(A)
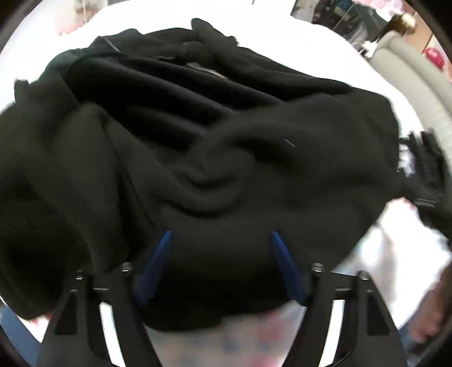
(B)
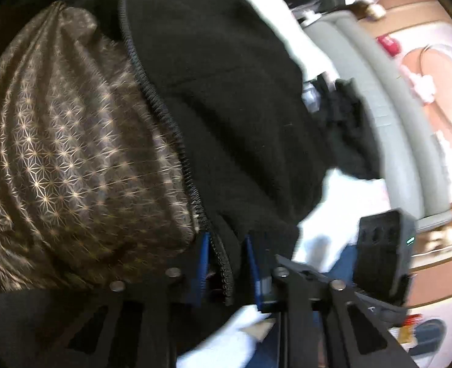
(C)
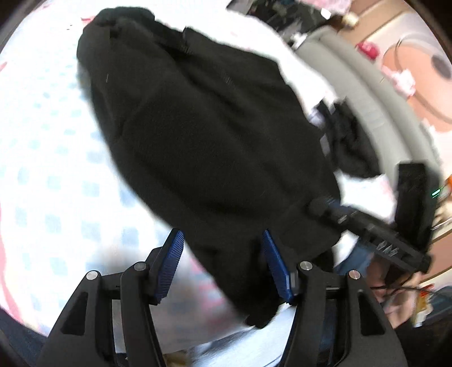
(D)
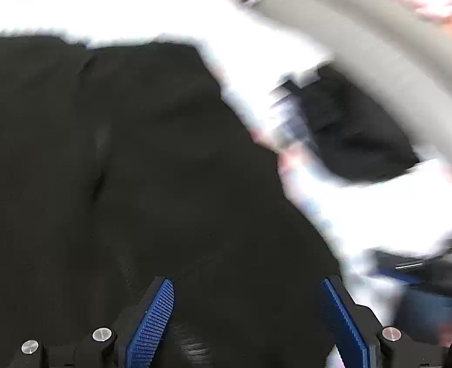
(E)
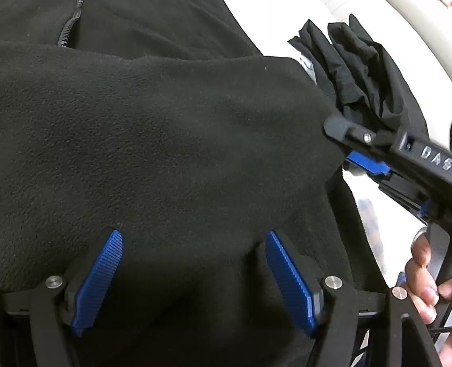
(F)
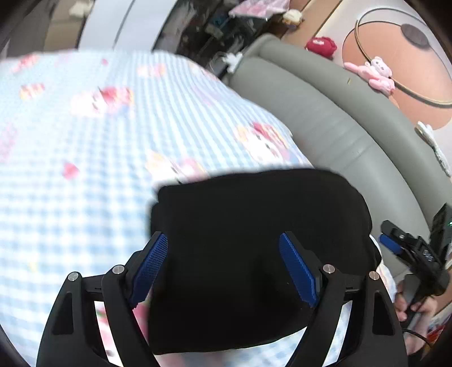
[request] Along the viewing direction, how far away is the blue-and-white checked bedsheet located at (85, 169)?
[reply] 248 millimeters
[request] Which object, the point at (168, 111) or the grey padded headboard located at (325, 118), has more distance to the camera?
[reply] The grey padded headboard located at (325, 118)
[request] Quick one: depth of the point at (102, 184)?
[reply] 254 millimeters
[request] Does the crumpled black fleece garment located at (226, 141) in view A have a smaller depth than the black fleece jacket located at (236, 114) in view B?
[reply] Yes
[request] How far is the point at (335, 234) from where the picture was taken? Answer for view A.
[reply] 111 millimeters
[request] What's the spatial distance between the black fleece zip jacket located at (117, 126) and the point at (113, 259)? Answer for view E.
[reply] 70 millimeters
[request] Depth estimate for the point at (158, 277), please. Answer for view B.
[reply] 71 millimeters
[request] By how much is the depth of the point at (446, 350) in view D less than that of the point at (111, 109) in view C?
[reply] 86 millimeters
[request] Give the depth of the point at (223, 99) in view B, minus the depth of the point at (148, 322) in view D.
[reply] 64 millimeters
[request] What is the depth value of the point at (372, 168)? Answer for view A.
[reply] 117 millimeters
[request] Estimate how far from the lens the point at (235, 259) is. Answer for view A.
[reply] 99 millimeters
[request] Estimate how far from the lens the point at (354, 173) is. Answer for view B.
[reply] 363 millimeters
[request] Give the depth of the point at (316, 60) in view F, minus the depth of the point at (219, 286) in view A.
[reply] 568 millimeters
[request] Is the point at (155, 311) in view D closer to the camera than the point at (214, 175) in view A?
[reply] Yes
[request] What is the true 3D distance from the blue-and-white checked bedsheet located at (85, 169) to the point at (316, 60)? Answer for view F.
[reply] 1102 millimeters
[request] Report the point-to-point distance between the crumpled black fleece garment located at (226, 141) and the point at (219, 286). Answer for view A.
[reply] 98 millimeters
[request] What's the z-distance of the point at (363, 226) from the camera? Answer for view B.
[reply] 154 millimeters
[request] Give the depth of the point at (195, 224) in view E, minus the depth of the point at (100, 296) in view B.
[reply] 83 millimeters
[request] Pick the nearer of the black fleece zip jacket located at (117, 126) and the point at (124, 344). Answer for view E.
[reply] The point at (124, 344)
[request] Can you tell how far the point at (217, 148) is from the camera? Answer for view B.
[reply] 149 millimeters
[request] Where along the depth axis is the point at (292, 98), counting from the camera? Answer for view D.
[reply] 477 millimeters
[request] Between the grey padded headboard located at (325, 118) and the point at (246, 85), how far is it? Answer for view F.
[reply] 563 millimeters
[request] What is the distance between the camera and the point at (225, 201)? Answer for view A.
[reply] 112 millimeters
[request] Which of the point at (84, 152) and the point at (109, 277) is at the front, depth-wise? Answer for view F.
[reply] The point at (109, 277)
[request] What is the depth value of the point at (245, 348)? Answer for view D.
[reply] 172 millimeters
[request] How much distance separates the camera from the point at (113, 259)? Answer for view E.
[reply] 98 millimeters
